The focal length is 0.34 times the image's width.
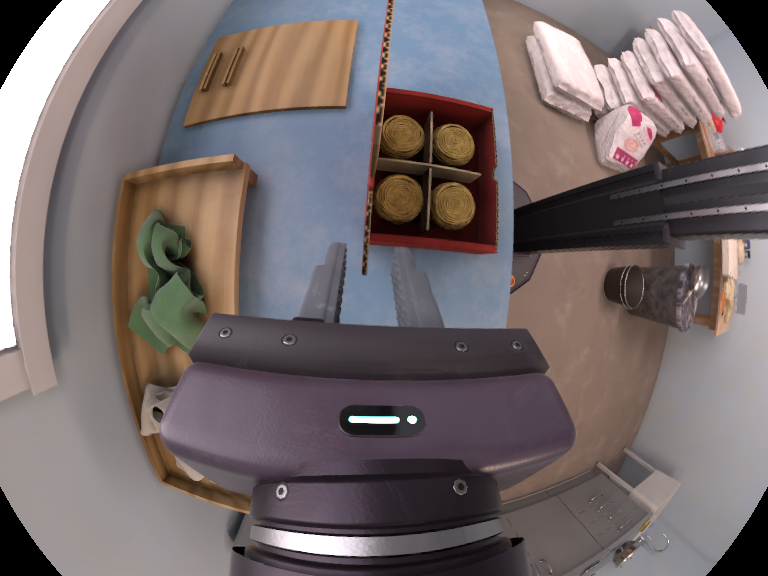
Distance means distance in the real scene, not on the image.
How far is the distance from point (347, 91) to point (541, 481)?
97.51 inches

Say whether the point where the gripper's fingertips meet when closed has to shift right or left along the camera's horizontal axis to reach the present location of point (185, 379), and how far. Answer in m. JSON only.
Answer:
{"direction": "left", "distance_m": 0.042}

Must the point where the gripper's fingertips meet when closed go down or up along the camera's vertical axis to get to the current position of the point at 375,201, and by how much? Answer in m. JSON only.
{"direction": "up", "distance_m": 0.093}

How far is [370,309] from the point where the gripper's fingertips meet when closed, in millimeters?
207

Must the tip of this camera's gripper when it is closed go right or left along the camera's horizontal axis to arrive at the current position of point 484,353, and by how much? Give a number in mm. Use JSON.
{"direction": "right", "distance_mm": 39}

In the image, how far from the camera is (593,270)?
1.257 m

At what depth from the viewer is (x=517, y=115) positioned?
113.9 cm

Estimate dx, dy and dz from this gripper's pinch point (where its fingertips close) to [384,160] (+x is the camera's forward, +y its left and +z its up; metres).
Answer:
(0.146, -0.010, 0.146)

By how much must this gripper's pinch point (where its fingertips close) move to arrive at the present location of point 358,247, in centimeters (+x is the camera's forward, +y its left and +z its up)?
(19.3, 2.6, 3.7)

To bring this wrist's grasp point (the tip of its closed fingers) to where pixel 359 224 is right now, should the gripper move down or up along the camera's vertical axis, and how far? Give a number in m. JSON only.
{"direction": "up", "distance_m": 0.070}

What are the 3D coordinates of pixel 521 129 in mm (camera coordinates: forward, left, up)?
(1148, -783, 902)

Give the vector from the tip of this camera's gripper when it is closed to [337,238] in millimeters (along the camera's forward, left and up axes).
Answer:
(189, 55, 50)

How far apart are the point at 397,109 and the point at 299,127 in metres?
0.151

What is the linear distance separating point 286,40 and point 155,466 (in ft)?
2.719

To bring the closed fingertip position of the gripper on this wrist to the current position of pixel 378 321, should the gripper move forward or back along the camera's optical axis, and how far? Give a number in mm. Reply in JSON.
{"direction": "forward", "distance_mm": 204}

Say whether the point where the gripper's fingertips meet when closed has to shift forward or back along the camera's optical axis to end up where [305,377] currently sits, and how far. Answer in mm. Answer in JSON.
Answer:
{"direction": "back", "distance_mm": 102}

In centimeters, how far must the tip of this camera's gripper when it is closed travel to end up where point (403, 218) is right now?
17.9

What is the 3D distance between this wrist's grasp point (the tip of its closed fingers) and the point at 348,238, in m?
0.201

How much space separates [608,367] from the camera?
52.81 inches

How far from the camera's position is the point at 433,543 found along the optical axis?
26 millimetres
